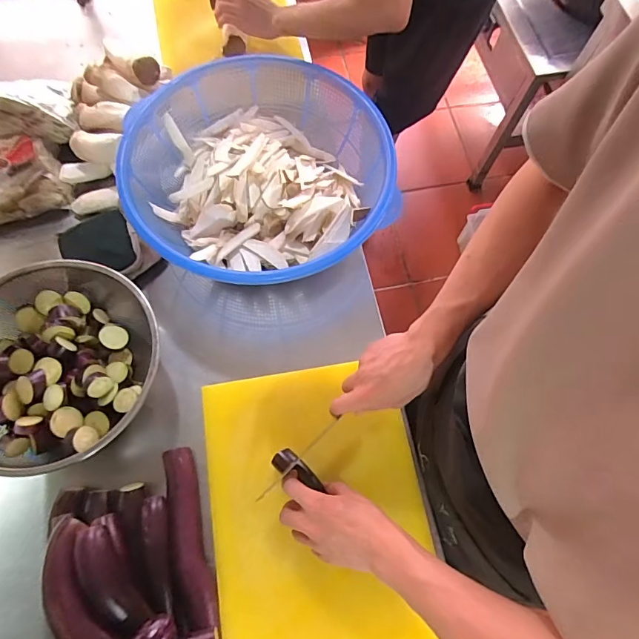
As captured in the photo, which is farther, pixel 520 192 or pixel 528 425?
pixel 520 192

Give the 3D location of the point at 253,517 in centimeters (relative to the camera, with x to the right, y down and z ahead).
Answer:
(-9.4, 28.1, 61.3)

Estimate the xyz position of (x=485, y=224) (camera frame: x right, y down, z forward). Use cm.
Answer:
(18.4, -10.6, 47.9)

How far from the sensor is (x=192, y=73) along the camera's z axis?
2.404 ft

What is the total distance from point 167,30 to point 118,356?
769 mm

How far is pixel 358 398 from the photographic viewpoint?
1.778ft

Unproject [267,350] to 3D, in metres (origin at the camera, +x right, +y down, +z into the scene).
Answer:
(-0.087, 0.052, 0.726)

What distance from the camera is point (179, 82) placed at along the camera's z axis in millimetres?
731

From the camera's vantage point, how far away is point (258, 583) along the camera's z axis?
0.584 meters

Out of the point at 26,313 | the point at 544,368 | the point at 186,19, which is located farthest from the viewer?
the point at 186,19

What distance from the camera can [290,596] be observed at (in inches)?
22.72

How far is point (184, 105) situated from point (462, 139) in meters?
1.503

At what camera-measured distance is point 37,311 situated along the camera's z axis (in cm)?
67.6

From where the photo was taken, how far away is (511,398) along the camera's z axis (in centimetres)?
37.1

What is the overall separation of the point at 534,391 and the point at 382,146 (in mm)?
495

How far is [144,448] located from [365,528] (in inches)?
15.10

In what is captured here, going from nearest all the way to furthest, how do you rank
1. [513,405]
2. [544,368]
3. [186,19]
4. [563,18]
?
[544,368]
[513,405]
[186,19]
[563,18]

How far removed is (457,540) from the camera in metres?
0.570

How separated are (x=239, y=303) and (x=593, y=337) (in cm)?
56.5

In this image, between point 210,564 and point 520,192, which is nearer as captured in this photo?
point 520,192

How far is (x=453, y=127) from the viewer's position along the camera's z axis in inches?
75.71

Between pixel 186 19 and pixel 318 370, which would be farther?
pixel 186 19

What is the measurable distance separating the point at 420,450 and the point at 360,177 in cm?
48.8
